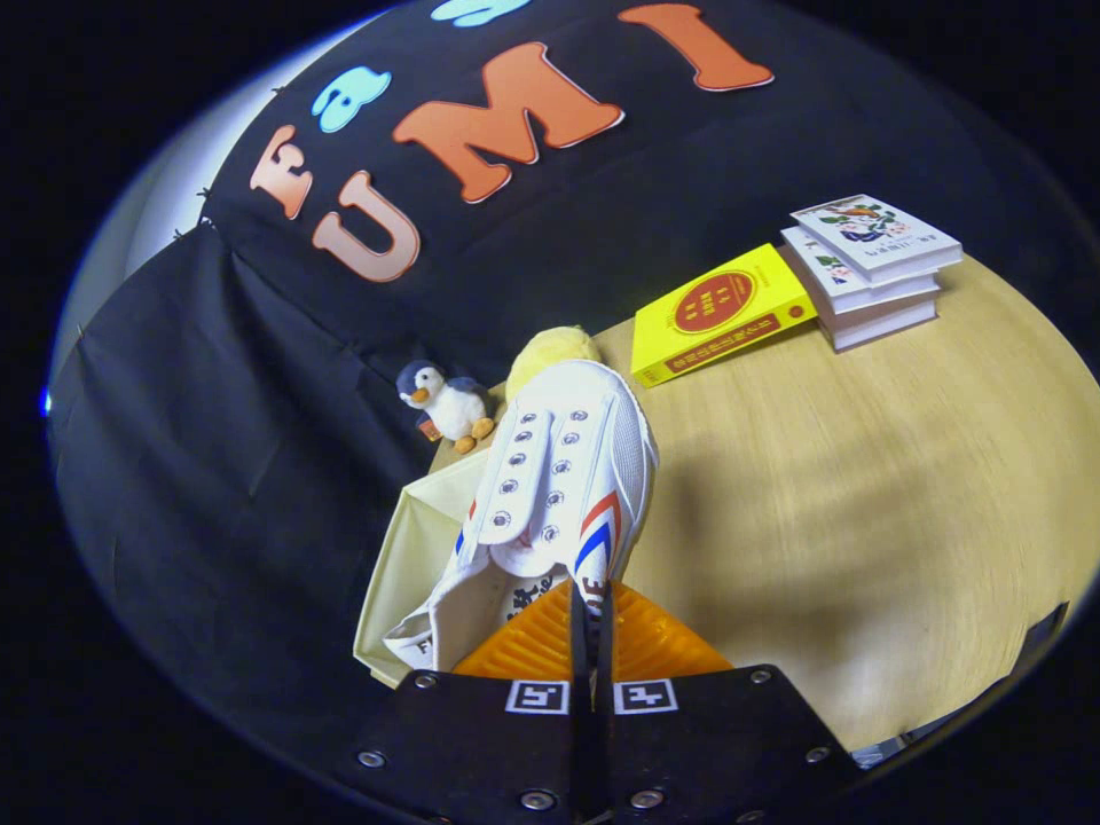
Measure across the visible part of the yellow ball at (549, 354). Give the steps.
Physical size ≈ 13.1 cm
Edges: (510, 371), (589, 338)
Size in the image = √((589 − 510)² + (371 − 338)²) = 86 px
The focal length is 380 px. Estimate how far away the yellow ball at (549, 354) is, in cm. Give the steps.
Depth = focal length × physical size ÷ size in the image = 380 × 13.1 ÷ 86 = 57.9 cm
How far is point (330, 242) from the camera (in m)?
0.651
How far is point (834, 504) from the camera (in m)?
0.271
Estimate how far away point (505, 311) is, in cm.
79.8
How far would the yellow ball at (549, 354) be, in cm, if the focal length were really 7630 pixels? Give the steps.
Depth = focal length × physical size ÷ size in the image = 7630 × 13.1 ÷ 86 = 1162.2 cm
